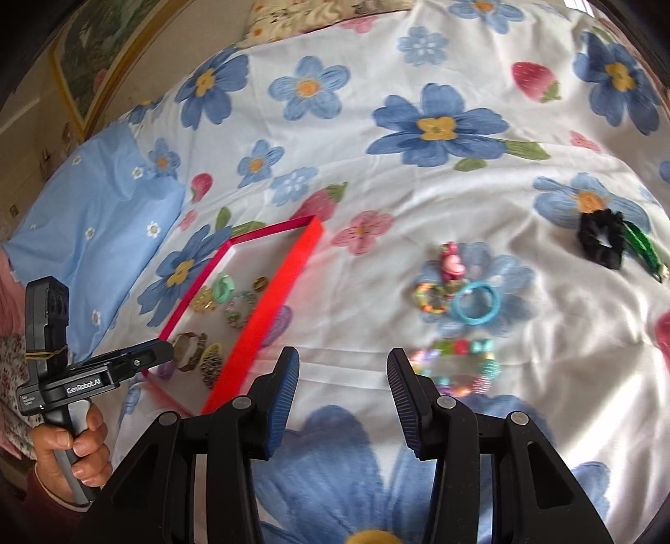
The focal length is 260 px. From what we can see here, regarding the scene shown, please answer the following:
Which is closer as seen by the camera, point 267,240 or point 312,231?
point 312,231

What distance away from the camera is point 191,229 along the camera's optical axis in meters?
0.596

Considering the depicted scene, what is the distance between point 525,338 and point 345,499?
165 mm

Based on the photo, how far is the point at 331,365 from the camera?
200 millimetres

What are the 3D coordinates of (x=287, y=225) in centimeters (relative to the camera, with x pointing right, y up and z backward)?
(-7.8, 9.2, -37.4)

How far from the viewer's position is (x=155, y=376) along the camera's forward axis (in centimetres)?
28.9

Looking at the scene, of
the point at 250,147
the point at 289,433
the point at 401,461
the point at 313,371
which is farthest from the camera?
the point at 250,147

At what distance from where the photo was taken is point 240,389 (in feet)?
0.713

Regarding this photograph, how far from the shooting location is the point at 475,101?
376 millimetres

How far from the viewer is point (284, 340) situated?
0.240m

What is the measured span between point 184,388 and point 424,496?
280 mm

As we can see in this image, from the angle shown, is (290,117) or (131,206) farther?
(131,206)

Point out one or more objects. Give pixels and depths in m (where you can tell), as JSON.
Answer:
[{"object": "bead bracelet", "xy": [459, 368]}, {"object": "red tray", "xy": [268, 310], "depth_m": 0.259}]

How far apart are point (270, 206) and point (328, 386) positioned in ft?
1.397

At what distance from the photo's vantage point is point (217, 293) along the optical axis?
361 mm

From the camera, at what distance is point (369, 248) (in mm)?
289

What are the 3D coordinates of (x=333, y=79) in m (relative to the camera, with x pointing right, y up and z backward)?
(-0.015, 0.451, -0.426)

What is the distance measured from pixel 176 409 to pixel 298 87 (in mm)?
628
